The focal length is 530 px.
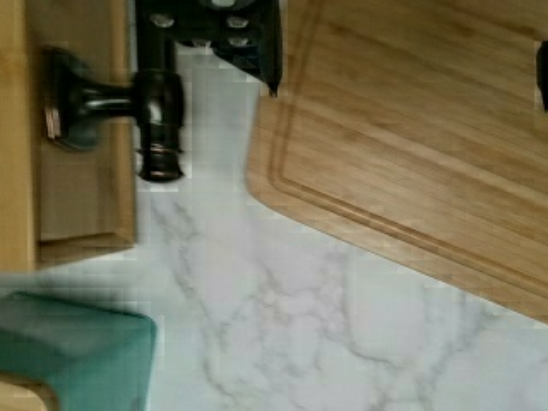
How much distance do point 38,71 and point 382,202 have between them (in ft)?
0.697

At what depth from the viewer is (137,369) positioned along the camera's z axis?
35.4cm

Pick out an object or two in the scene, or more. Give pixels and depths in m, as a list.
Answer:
- black bar handle (156, 110): 0.280 m

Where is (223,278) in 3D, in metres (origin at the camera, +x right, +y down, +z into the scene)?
(-0.035, 0.051, 0.375)

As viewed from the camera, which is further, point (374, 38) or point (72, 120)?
point (374, 38)

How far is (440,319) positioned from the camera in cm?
35.7

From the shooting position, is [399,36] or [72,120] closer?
[72,120]

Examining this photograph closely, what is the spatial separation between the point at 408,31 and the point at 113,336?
268 mm

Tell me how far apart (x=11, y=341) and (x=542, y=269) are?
31.9cm

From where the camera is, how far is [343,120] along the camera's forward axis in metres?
0.345

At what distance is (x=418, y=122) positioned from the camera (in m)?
0.340

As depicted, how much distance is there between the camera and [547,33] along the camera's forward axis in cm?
33.0

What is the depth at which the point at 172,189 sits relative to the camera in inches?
14.82

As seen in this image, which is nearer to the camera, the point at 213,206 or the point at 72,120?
the point at 72,120

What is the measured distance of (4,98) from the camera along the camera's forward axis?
9.79 inches

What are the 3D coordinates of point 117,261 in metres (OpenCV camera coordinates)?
(-0.111, 0.040, 0.384)

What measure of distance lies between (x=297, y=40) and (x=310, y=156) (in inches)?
3.03

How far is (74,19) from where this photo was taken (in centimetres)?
30.4
